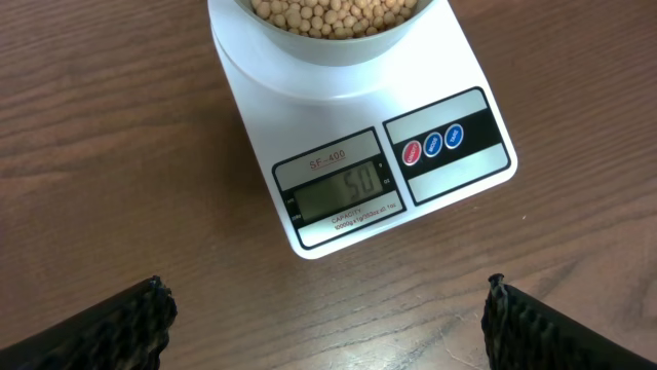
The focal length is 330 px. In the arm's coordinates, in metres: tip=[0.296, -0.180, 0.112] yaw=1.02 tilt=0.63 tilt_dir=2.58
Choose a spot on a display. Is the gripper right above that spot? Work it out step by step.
Display: pixel (352, 185)
Where the gripper would land: (327, 272)
Error right in the image: about 0.014 m
Error up in the image: about 0.053 m
Image right, in the arm's axes = (cos(yaw), sin(yaw)) = (cos(1.02), sin(1.02)) = (0.523, 0.852)
Image up, in the arm's axes = (-sin(yaw), cos(yaw)) = (-0.852, 0.523)
Move = error right * image right + error up * image up = 0.014 * (0.523, 0.852) + 0.053 * (-0.852, 0.523) = (-0.038, 0.040) m
New position = tip + move = (0.296, -0.180) + (-0.038, 0.040) = (0.258, -0.140) m
Length of the move = sqrt((-0.038)^2 + 0.040^2) = 0.055 m
Lined up (within 0.02 m)? 0.055 >= 0.02, so no
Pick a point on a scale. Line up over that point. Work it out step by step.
Scale: pixel (380, 139)
Where the gripper would land: (327, 272)
Error right in the image: about 0.032 m
Error up in the image: about 0.082 m
Image right, in the arm's axes = (cos(yaw), sin(yaw)) = (cos(1.02), sin(1.02)) = (0.523, 0.852)
Image up, in the arm's axes = (-sin(yaw), cos(yaw)) = (-0.852, 0.523)
Move = error right * image right + error up * image up = 0.032 * (0.523, 0.852) + 0.082 * (-0.852, 0.523) = (-0.053, 0.070) m
New position = tip + move = (0.296, -0.180) + (-0.053, 0.070) = (0.243, -0.110) m
Length of the move = sqrt((-0.053)^2 + 0.070^2) = 0.088 m
Lined up already (within 0.02 m)? 0.088 >= 0.02, so no
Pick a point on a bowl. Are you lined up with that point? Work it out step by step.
Bowl: pixel (336, 52)
Where the gripper would land: (327, 272)
Error right in the image: about 0.003 m
Error up in the image: about 0.114 m
Image right, in the arm's axes = (cos(yaw), sin(yaw)) = (cos(1.02), sin(1.02)) = (0.523, 0.852)
Image up, in the arm's axes = (-sin(yaw), cos(yaw)) = (-0.852, 0.523)
Move = error right * image right + error up * image up = 0.003 * (0.523, 0.852) + 0.114 * (-0.852, 0.523) = (-0.096, 0.062) m
New position = tip + move = (0.296, -0.180) + (-0.096, 0.062) = (0.200, -0.118) m
Length of the move = sqrt((-0.096)^2 + 0.062^2) = 0.114 m
Lined up (within 0.02 m)? 0.114 >= 0.02, so no
